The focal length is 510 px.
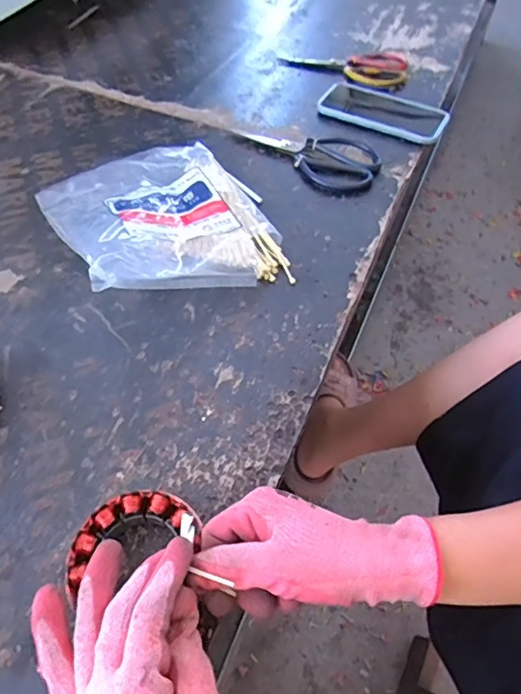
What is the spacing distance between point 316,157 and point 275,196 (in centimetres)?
8.3

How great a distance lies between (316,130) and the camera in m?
0.66

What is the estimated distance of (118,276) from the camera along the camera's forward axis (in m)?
0.42

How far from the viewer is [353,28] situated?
2.774 ft

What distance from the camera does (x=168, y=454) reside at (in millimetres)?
405

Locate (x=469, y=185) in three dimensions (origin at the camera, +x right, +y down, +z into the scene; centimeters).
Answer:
(58.4, -45.3, 139.9)

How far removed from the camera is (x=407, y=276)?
49.02 inches

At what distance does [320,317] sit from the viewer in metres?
0.48

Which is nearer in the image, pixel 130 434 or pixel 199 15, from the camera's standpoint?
pixel 130 434

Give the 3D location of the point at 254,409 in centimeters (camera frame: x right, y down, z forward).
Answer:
(-0.4, 5.1, 42.7)

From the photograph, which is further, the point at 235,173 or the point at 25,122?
the point at 25,122

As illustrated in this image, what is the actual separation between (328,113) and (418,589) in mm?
588

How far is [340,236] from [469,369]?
8.25 inches

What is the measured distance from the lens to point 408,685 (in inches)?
30.33

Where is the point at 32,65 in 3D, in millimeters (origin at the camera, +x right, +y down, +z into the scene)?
(-335, -415, 738)

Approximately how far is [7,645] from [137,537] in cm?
9.5

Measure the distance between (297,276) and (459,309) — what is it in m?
0.80

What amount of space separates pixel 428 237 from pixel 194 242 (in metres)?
0.96

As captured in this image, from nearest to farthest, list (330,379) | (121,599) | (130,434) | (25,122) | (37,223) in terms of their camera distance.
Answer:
(121,599), (130,434), (37,223), (25,122), (330,379)

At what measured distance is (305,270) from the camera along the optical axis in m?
0.52

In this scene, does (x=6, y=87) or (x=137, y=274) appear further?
(x=6, y=87)

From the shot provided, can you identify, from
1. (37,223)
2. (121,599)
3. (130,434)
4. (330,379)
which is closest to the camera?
(121,599)

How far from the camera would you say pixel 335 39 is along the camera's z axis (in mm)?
832
